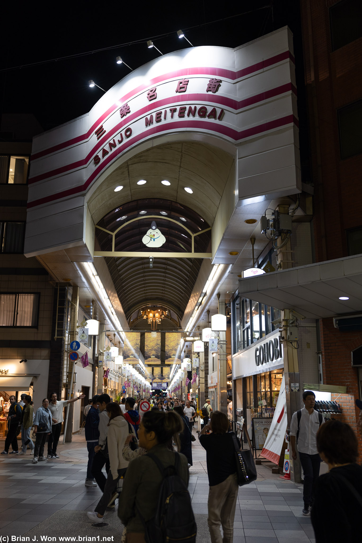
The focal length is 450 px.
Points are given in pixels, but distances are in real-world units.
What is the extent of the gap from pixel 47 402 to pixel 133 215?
917cm

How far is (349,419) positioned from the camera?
9.66 metres

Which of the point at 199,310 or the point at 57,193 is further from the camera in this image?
the point at 199,310

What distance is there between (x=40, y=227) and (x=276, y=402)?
905cm

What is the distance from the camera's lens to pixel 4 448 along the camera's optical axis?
45.9 ft

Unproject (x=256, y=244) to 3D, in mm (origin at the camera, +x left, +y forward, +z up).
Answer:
(-2286, 13461, 821)

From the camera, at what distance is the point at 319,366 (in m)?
10.6

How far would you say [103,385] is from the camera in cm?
2941

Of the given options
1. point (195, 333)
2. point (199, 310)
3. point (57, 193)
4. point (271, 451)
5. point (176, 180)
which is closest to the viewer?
point (271, 451)

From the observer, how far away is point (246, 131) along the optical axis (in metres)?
10.9

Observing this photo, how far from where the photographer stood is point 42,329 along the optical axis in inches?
741

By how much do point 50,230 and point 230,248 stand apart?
5.54 meters

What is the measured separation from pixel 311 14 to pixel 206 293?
39.1 ft

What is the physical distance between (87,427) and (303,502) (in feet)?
13.6

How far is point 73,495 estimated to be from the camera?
7.77 meters

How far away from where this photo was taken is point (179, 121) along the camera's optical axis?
1192cm

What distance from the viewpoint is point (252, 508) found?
704 centimetres

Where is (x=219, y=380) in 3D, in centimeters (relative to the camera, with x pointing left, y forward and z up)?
(-174, 2034, -498)

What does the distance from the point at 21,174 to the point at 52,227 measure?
7.20m

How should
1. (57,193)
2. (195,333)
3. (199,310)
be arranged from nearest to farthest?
(57,193), (199,310), (195,333)

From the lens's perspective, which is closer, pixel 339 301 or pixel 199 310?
pixel 339 301

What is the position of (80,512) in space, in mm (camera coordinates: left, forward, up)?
(1466, 6527, -3532)

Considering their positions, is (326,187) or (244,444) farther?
(244,444)
